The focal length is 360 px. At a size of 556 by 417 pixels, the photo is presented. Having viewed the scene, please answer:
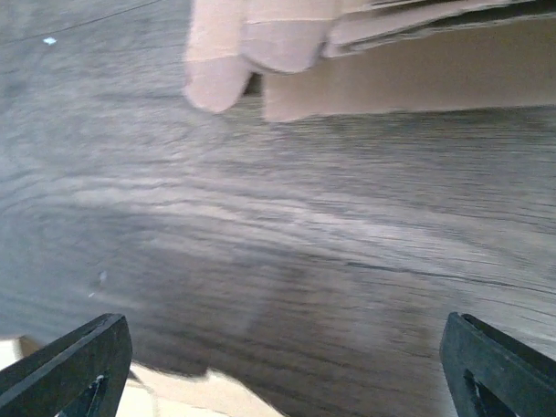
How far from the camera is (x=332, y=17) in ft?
0.656

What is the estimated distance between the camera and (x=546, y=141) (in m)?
0.158

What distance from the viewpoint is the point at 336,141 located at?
0.201m

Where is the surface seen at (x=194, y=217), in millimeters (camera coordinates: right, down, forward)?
(-56, 6, 239)

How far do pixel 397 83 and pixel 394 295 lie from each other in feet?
0.346

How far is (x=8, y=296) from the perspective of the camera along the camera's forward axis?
320mm

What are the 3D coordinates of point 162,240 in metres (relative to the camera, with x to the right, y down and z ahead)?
(-0.081, 0.022, 0.249)

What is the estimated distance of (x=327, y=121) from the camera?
0.204 meters

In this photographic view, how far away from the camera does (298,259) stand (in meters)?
0.204

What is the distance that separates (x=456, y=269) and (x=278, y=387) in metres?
0.116

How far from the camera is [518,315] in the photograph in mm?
156

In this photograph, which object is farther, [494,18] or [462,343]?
[494,18]

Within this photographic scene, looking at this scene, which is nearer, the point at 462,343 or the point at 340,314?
the point at 462,343

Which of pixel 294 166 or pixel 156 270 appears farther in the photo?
pixel 156 270

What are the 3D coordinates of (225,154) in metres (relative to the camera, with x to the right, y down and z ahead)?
(-0.034, -0.035, 0.233)

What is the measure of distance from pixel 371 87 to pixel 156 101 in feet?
0.536

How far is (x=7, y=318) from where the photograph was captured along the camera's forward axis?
317 millimetres

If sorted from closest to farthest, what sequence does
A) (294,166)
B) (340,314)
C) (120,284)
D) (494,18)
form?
(494,18)
(340,314)
(294,166)
(120,284)

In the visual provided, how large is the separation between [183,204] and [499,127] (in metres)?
0.189

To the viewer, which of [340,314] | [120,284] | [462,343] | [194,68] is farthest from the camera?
[120,284]

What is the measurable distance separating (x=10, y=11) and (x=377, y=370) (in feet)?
1.557

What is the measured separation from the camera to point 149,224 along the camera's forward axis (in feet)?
0.838

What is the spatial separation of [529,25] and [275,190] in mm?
146
